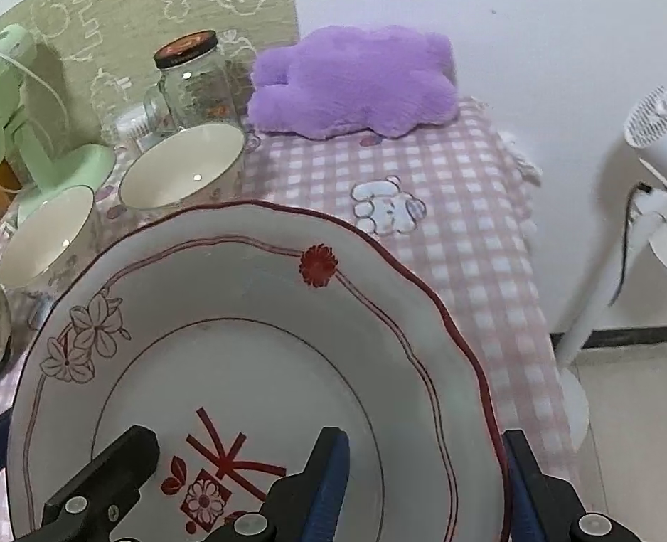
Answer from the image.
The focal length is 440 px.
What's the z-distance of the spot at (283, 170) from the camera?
Approximately 449 mm
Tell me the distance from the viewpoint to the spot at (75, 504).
Approximately 90 mm
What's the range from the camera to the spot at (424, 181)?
Approximately 400 mm
